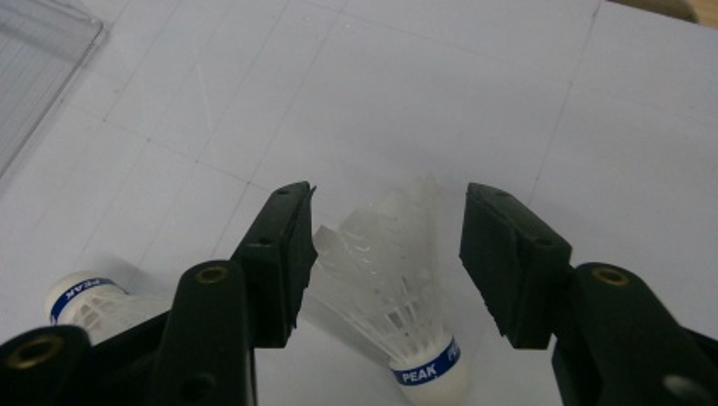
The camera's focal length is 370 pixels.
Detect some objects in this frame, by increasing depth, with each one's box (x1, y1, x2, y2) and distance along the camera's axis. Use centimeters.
1. white badminton shuttlecock: [44, 272, 171, 343]; 14.0 cm
2. clear plastic tray: [0, 0, 103, 176]; 20.5 cm

